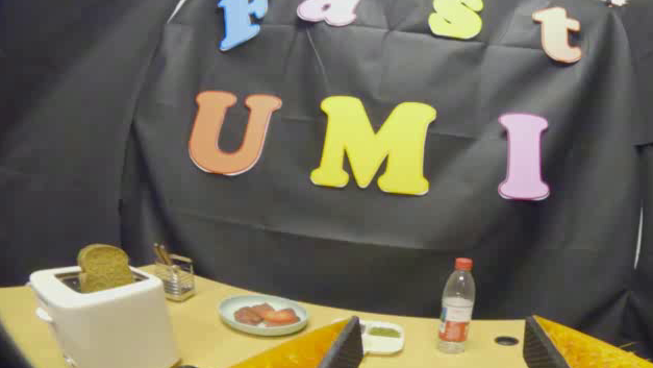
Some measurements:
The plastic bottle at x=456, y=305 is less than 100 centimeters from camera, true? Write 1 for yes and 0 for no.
1
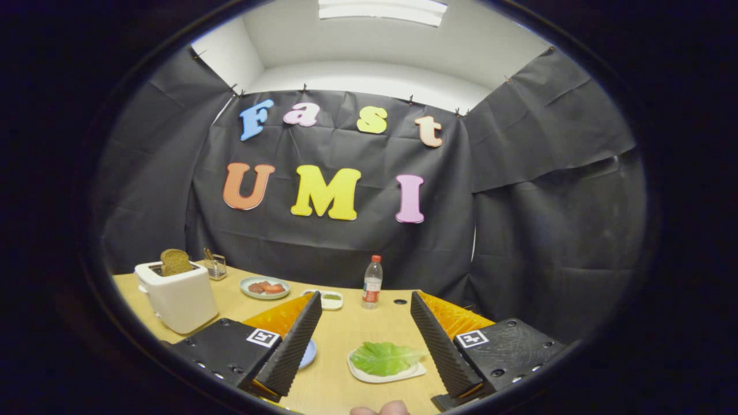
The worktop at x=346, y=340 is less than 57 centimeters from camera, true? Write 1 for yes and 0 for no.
1
